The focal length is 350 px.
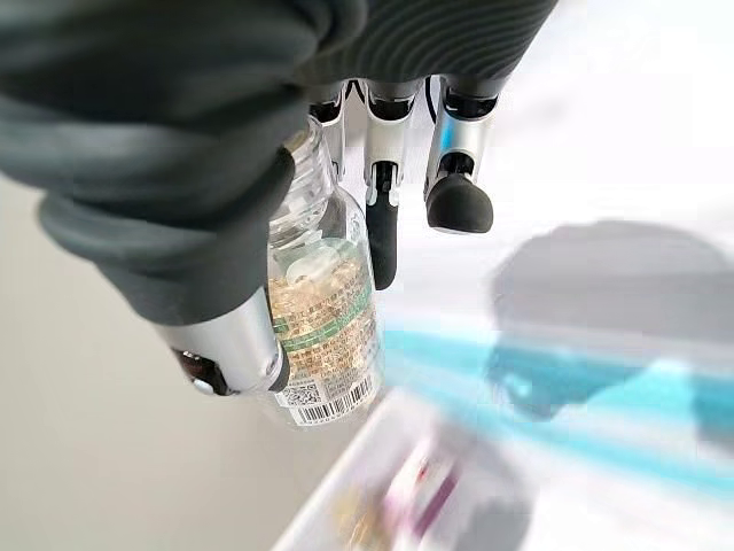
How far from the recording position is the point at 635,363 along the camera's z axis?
221 millimetres

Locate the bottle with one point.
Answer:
[322,309]
